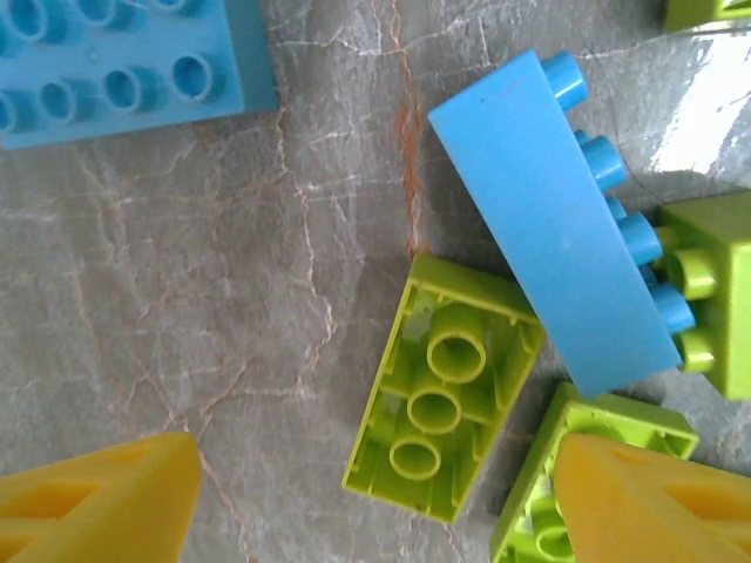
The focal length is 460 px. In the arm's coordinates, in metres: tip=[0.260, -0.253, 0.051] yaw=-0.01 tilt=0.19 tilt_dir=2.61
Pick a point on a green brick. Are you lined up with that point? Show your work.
Green brick: pixel (446, 405)
Spot straight below the gripper: (390, 391)
Gap right in the picture ≈ 0.014 m
Gap up in the picture ≈ -0.005 m
Picture right, in the arm's axes = (cos(yaw), sin(yaw)) = (cos(-0.01), sin(-0.01)) = (1.000, -0.010)
Picture up, in the arm's axes = (-sin(yaw), cos(yaw)) = (0.010, 1.000)
Move = gap right · picture right + gap up · picture up = 0.014 · (1.000, -0.010) + (-0.005) · (0.010, 1.000) = (0.014, -0.005) m
Goal = tip + move = (0.260, -0.253) + (0.014, -0.005) = (0.274, -0.258) m
Distance to move = √(0.014² + (-0.005)²) = 0.015 m
Lined up (within 0.02 m)? 0.015 < 0.02, so yes
